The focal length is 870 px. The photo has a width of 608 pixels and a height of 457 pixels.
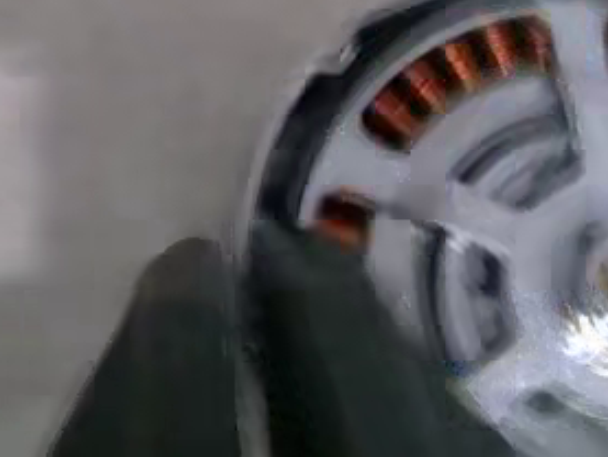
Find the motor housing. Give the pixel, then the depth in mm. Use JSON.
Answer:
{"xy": [582, 319], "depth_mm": 117}

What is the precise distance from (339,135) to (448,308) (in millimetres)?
25

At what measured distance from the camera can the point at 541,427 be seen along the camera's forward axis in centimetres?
11.3

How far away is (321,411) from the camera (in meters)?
0.07

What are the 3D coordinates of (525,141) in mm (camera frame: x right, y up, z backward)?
(28, 11, -118)

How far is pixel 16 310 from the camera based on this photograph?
0.379 feet

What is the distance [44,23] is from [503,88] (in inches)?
2.59

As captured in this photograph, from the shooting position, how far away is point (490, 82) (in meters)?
0.12

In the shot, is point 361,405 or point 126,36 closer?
point 361,405

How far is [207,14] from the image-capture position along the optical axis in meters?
0.14

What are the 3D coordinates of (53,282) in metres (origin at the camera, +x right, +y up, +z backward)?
(-0.035, -0.008, -0.118)

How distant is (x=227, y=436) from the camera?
6.6 centimetres

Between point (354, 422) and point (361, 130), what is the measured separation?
0.166ft

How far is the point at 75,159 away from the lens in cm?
12.3

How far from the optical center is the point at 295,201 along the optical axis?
0.348 feet

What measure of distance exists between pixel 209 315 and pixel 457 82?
0.05 m
